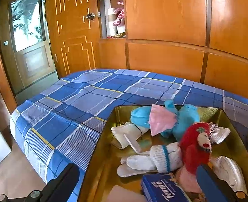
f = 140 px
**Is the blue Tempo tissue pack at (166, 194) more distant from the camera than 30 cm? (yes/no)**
no

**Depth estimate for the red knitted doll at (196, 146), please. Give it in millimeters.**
191 mm

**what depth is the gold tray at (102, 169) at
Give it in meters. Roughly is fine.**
0.25 m

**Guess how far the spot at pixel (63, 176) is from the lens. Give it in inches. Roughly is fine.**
3 in

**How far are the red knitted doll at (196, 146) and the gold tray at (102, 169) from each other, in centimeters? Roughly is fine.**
18 cm

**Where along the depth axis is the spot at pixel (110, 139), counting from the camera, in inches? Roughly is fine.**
12 in

